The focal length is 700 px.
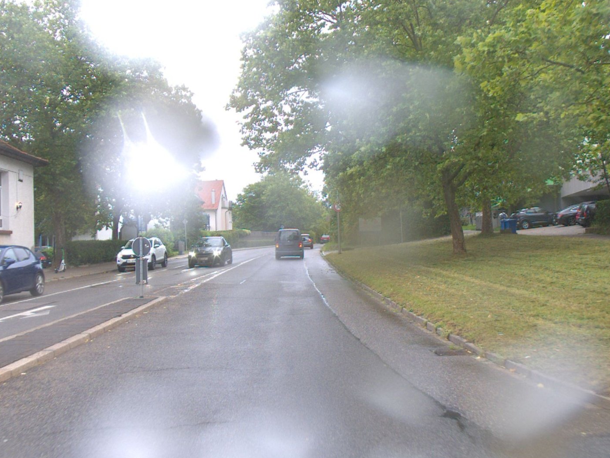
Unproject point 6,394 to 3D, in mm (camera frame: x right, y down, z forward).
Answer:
(-2829, 1490, 6584)

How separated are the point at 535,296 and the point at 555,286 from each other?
1117 millimetres

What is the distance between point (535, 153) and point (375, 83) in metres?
6.57

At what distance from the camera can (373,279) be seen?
20858mm

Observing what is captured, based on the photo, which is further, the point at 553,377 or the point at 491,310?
the point at 491,310

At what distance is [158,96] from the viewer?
1450 inches

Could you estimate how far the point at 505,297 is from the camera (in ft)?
45.3

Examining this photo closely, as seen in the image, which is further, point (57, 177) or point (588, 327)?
point (57, 177)

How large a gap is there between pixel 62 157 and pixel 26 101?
3.60m

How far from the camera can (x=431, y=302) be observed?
13.7 meters

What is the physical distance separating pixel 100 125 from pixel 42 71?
491cm

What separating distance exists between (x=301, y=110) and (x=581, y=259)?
14.5 m

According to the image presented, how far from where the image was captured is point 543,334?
9.53 metres

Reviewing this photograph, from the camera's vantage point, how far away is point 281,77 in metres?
25.5

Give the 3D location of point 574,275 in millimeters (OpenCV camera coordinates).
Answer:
(6135, 1018, 16183)

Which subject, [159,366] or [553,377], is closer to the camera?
[553,377]

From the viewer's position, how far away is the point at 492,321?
1085cm

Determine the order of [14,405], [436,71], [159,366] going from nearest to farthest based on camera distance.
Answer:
1. [14,405]
2. [159,366]
3. [436,71]

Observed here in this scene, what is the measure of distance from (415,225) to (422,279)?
125 ft

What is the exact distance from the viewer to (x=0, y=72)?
102 feet

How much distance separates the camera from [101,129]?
3488cm

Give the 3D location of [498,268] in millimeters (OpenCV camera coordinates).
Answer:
(5476, 1059, 20017)

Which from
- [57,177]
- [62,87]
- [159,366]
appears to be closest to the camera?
[159,366]
